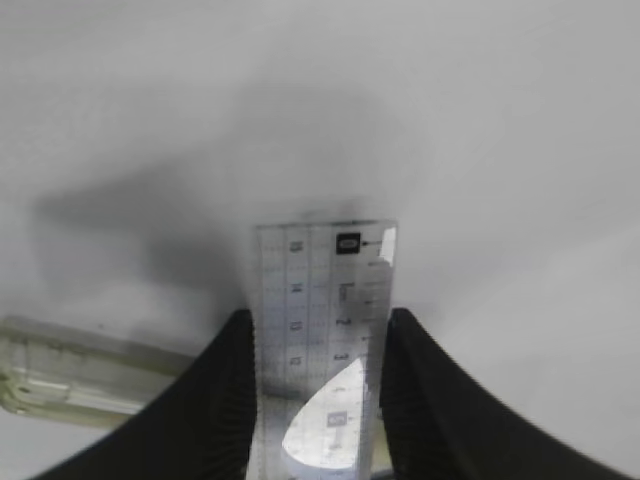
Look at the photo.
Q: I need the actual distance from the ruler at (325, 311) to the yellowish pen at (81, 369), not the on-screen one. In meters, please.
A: 0.056 m
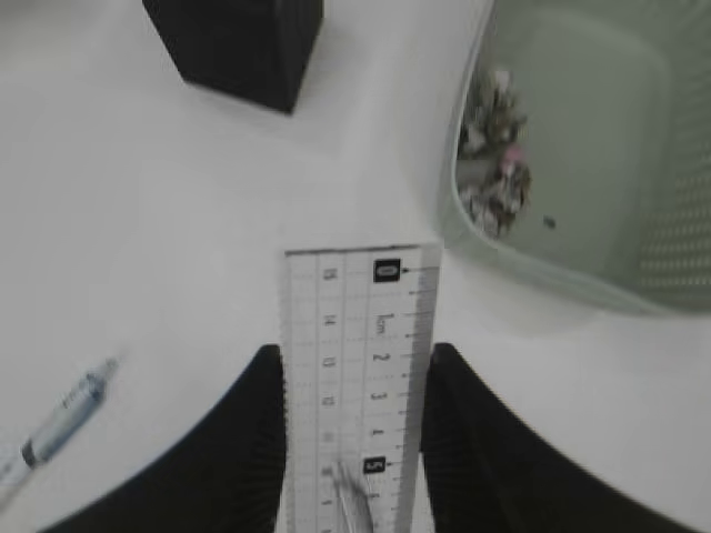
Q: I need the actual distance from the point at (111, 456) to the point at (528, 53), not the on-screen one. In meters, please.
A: 0.351 m
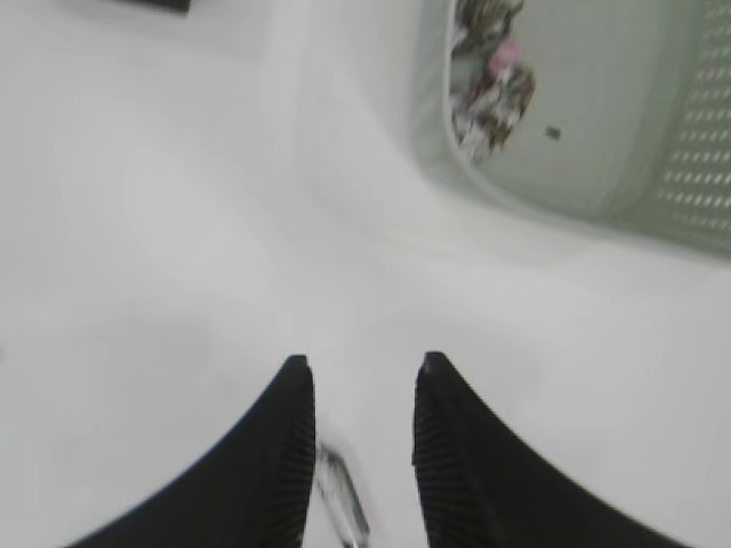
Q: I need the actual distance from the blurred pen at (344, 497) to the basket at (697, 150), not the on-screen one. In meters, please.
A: 0.227 m
